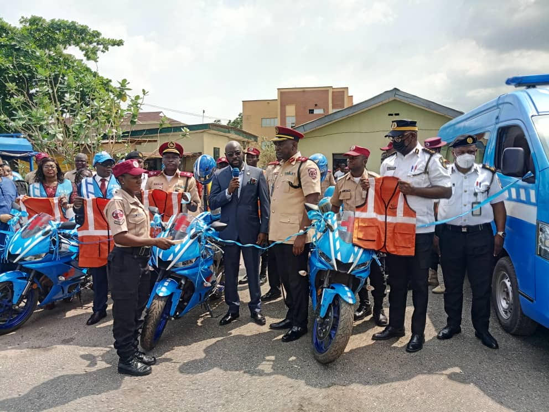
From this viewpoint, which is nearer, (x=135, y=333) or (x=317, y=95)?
(x=135, y=333)

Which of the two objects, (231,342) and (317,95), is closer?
(231,342)

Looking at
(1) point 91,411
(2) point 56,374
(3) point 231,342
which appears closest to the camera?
(1) point 91,411

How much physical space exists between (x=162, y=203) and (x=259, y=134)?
39240mm

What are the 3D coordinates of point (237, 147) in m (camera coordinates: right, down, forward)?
(-0.41, -0.65, 4.38)

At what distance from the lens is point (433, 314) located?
4.57 metres

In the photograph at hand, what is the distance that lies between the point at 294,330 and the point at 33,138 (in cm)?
873

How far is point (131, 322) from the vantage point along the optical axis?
323 cm

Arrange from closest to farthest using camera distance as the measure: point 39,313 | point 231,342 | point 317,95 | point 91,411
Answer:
1. point 91,411
2. point 231,342
3. point 39,313
4. point 317,95

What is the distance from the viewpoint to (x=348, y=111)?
544 inches

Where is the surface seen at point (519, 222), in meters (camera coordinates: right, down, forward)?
(2.24, 0.15, 3.63)

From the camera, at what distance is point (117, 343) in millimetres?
3225

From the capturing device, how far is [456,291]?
3.83 m

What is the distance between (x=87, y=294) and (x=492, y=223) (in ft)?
17.1

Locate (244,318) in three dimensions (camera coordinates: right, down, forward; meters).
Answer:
(-0.34, 1.28, 4.53)

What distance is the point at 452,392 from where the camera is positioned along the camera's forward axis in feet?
9.53

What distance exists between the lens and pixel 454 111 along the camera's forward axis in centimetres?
1298

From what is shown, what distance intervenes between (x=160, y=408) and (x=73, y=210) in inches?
97.9

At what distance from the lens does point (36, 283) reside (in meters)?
4.25

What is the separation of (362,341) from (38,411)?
2710mm

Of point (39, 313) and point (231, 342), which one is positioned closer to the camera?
point (231, 342)

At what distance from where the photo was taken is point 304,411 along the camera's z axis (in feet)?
8.88

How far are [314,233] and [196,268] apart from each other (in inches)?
47.9
